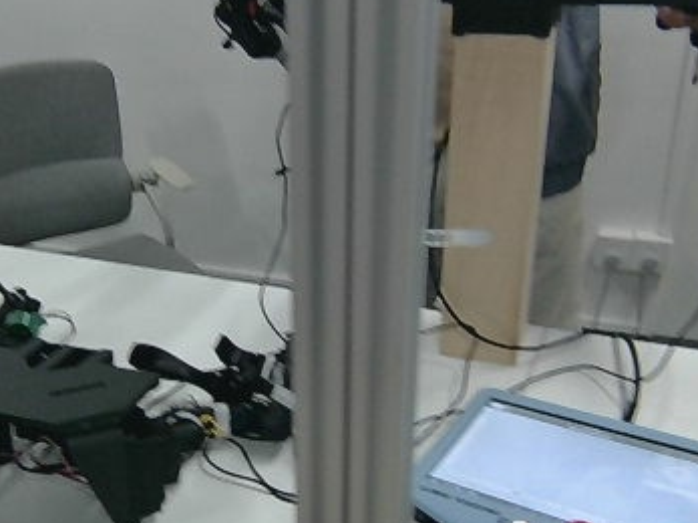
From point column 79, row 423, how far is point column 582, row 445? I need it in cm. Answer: About 49.5 centimeters
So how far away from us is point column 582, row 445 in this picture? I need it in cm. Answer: About 95.4 centimeters
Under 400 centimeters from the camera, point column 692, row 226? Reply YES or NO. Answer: YES
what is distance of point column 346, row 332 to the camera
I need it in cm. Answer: About 47.0 centimeters
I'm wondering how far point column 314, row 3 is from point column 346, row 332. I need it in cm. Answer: About 16.0 centimeters
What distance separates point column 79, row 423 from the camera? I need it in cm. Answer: About 82.0 centimeters
